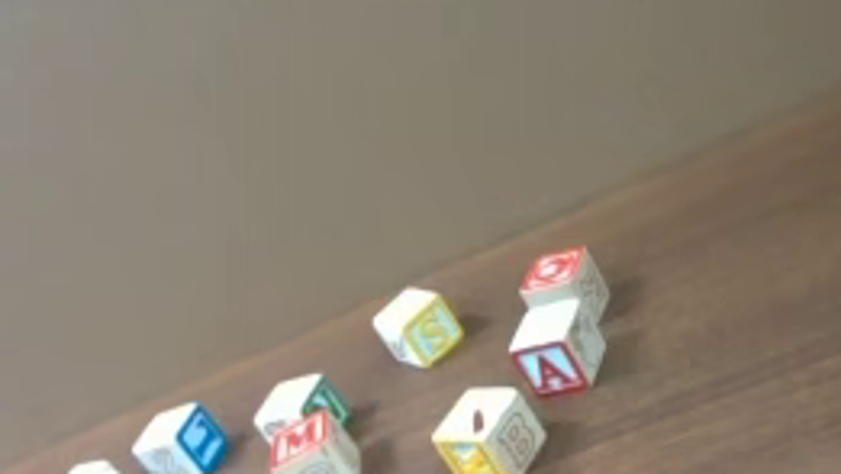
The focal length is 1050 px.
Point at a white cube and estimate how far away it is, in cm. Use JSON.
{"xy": [491, 433], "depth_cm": 42.1}
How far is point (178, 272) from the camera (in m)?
0.655
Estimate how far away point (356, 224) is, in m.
0.645
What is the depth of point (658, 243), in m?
0.549
